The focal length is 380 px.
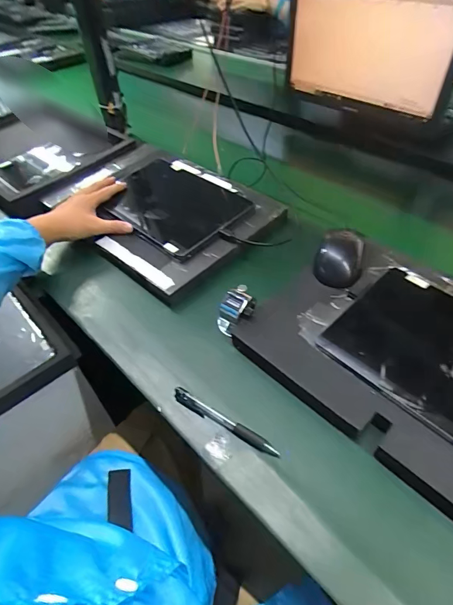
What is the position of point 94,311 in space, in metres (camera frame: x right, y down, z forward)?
(-0.185, 0.012, 0.534)

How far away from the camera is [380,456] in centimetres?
38.1

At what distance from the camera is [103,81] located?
2.425 ft

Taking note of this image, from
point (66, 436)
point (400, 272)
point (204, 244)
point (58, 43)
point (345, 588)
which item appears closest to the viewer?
point (345, 588)

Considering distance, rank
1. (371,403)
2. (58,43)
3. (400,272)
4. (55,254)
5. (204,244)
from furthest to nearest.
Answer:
(58,43) > (55,254) > (204,244) > (400,272) > (371,403)

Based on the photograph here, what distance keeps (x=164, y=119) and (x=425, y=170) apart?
0.639m

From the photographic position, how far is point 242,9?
122.2 centimetres

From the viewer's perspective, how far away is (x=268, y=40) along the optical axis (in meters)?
1.205

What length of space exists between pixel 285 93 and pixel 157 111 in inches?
14.02

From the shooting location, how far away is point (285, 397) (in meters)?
0.437

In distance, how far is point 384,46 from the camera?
721mm

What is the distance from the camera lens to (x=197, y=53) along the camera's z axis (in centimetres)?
124.1

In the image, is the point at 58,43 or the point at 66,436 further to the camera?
the point at 58,43

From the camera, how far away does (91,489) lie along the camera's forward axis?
1.744 ft

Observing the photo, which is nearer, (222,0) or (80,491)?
(80,491)

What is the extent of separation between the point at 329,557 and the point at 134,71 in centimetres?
135.7

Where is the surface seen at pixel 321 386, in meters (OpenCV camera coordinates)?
(0.104, 0.091, 0.414)

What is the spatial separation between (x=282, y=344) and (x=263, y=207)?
262mm

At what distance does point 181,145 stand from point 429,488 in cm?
89.9

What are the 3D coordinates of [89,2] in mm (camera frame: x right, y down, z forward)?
(-230, -502, 637)

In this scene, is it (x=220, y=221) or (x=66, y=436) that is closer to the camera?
(x=220, y=221)

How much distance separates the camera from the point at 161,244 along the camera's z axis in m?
0.560

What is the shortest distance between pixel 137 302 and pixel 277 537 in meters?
0.334
